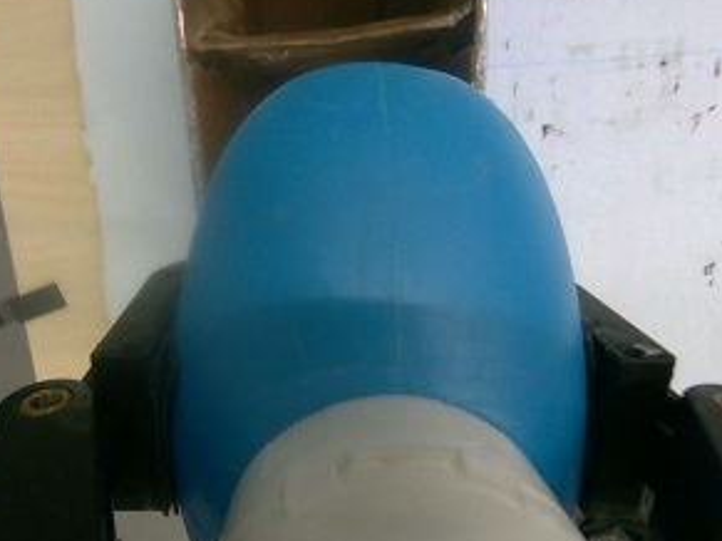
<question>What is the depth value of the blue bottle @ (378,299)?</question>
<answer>0.070 m</answer>
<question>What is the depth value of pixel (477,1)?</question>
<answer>0.180 m</answer>
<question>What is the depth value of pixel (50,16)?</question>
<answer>0.338 m</answer>
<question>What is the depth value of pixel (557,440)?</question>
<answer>0.077 m</answer>
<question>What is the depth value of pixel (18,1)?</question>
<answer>0.336 m</answer>
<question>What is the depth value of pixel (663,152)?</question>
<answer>0.361 m</answer>
